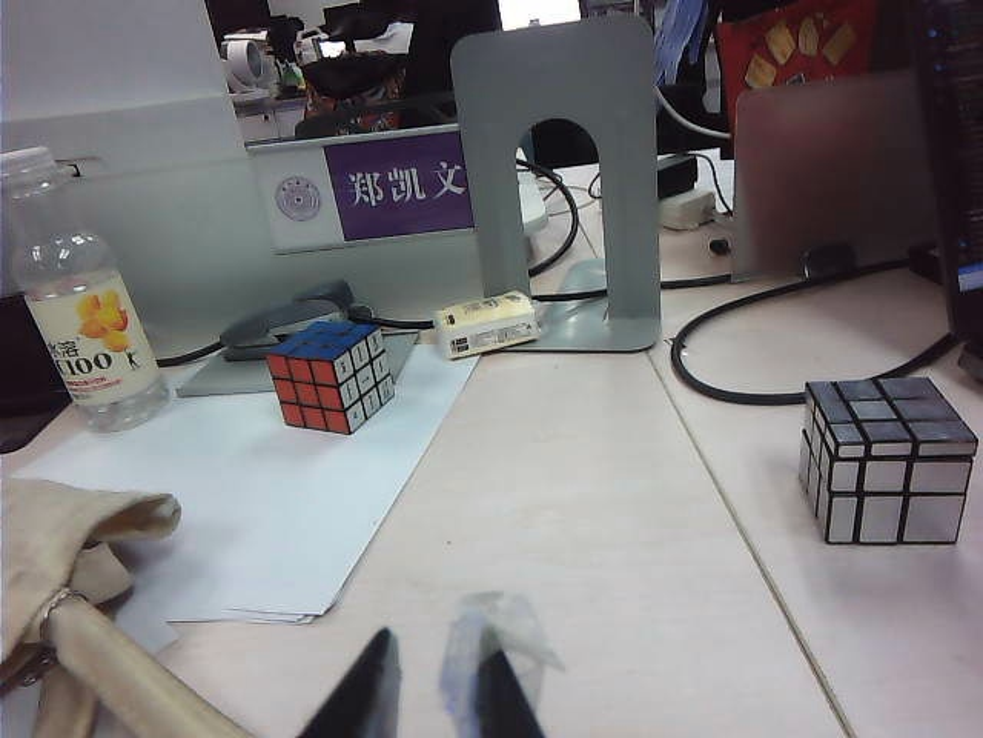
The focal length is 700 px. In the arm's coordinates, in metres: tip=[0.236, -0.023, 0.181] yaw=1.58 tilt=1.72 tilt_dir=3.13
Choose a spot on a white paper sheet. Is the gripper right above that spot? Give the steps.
White paper sheet: pixel (284, 506)
Where the gripper would land: below the image
Gap right in the image ≈ -0.148 m
Gap up in the image ≈ 0.271 m
Image right, in the arm's axes = (cos(yaw), sin(yaw)) = (cos(1.58), sin(1.58)) = (-0.009, 1.000)
Image up, in the arm's axes = (-sin(yaw), cos(yaw)) = (-1.000, -0.009)
Move = gap right × image right + gap up × image up = -0.148 × (-0.009, 1.000) + 0.271 × (-1.000, -0.009) = (-0.270, -0.150) m
Target = tip + move = (0.236, -0.023) + (-0.270, -0.150) = (-0.034, -0.173) m
Length of the move = √((-0.270)² + (-0.150)²) = 0.309 m
Lined up (within 0.02 m)? 0.309 ≥ 0.02, so no
